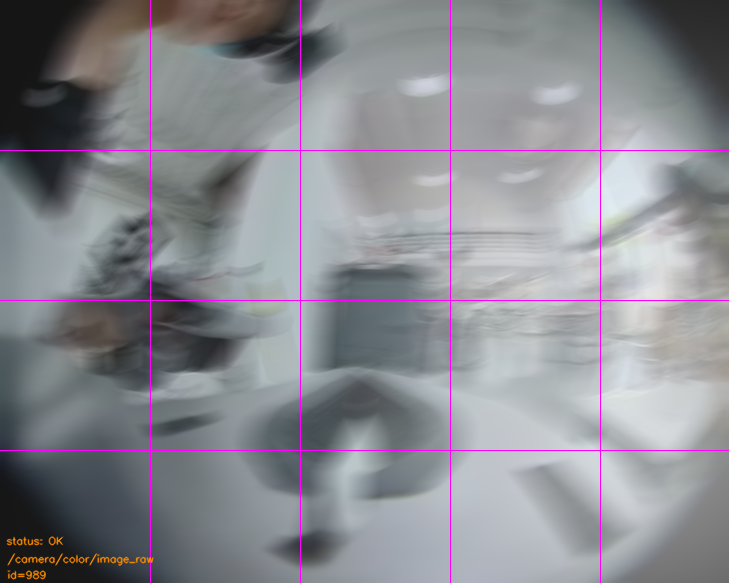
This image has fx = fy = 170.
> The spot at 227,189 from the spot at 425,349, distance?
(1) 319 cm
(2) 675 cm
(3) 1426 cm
1
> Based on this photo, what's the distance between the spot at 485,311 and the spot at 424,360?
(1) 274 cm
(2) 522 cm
2
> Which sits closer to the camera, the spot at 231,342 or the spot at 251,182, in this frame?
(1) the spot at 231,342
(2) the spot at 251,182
1
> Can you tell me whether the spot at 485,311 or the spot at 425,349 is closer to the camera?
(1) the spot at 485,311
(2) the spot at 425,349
2
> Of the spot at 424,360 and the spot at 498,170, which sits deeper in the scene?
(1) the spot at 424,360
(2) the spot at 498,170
2
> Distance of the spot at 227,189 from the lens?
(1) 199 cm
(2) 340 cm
1
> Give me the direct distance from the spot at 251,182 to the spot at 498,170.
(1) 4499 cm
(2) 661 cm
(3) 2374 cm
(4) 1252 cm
2
